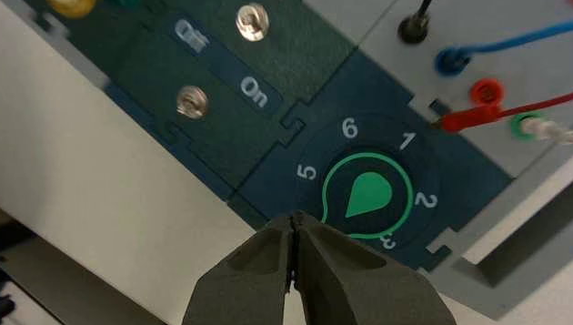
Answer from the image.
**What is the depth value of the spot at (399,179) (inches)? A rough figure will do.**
7 in

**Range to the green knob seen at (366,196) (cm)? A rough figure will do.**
19 cm

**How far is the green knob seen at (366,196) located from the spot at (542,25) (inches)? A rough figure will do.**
4 in

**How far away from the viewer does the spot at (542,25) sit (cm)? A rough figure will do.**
18 cm

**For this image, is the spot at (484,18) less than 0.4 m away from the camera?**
Yes

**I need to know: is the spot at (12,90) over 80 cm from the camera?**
No

